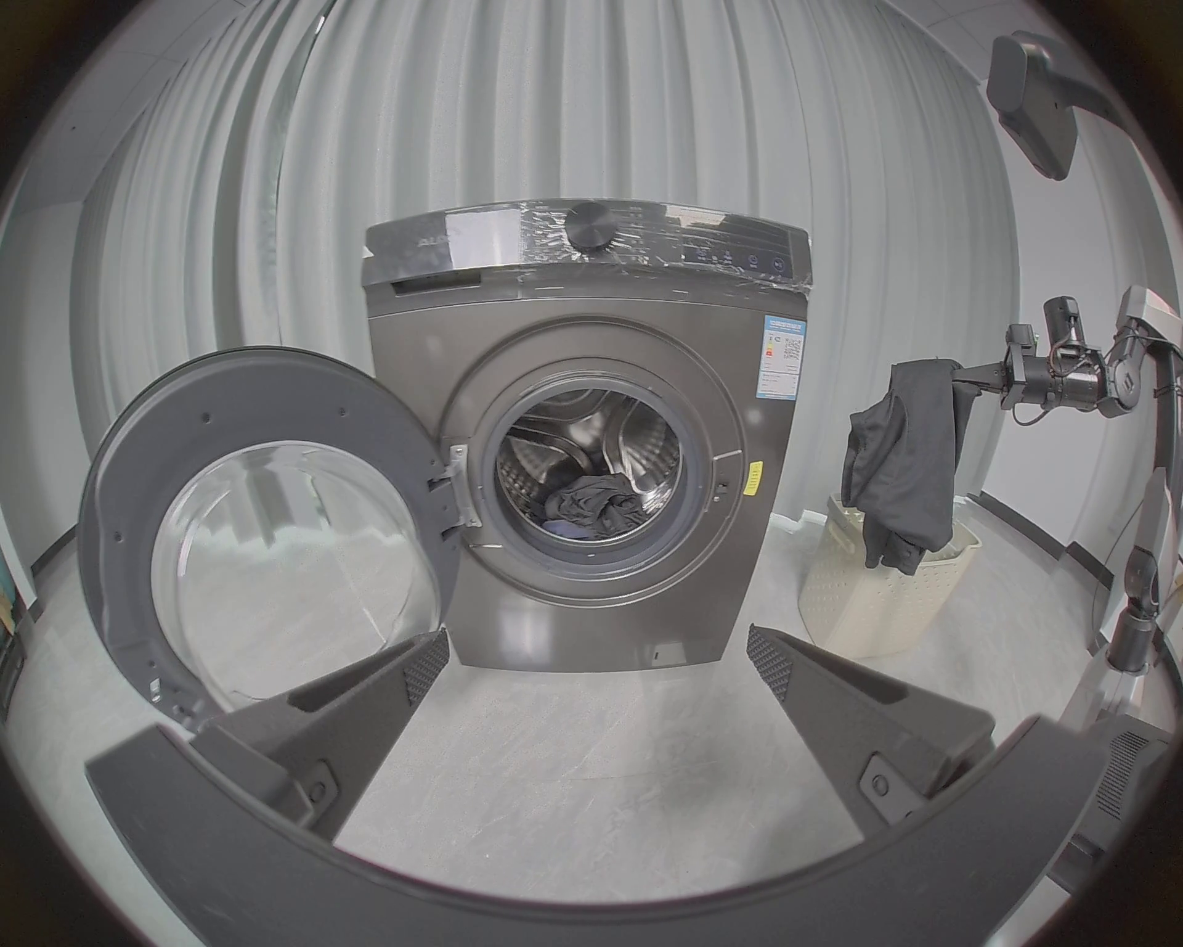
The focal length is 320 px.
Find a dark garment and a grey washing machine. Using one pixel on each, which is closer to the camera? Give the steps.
Dark garment: at (601, 504), depth ≈ 61.4 cm
Grey washing machine: at (626, 343), depth ≈ 38.4 cm
Compare the depths: 38.4 < 61.4
Closer: grey washing machine
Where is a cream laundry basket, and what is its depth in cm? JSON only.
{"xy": [856, 610], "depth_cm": 55.0}
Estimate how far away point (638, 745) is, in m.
0.497
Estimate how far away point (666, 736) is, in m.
0.511
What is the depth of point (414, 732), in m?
0.486
